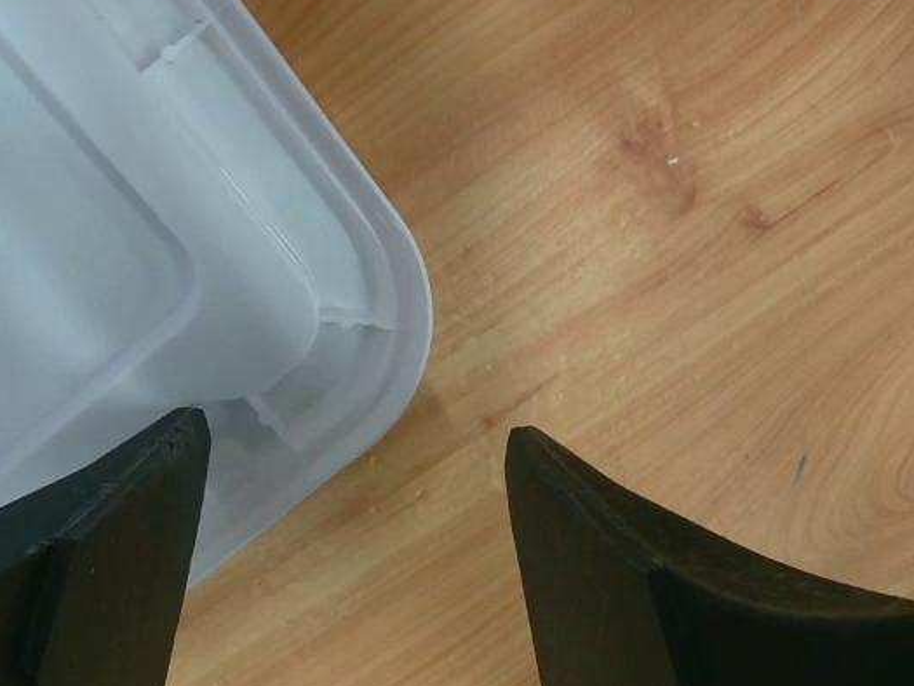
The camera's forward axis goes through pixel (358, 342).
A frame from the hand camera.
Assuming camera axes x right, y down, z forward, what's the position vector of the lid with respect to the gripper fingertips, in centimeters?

(-6.6, -4.1, -0.8)

